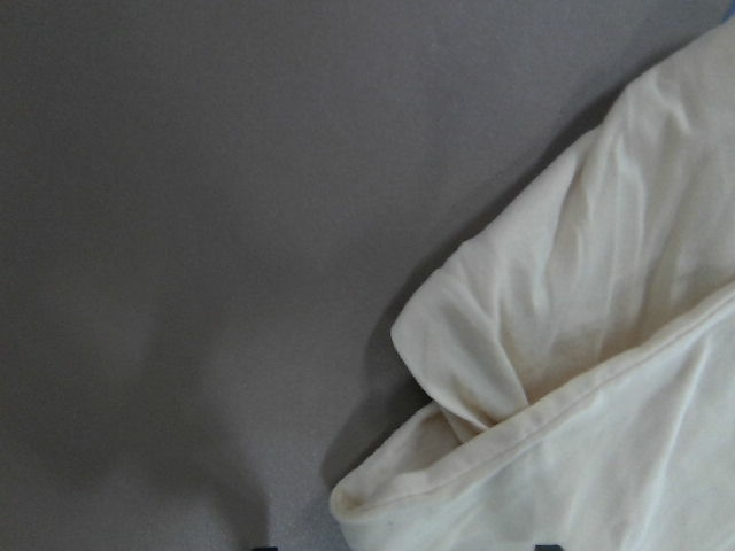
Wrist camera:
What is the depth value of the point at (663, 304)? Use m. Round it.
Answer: 0.16 metres
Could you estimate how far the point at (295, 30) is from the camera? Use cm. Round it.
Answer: 14 centimetres
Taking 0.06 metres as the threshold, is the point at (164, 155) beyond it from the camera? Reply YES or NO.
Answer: YES
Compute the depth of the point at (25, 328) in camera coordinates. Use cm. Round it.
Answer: 13 centimetres
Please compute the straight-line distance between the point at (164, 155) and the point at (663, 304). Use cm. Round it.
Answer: 15 centimetres
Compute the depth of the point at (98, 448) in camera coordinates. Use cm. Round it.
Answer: 13 centimetres
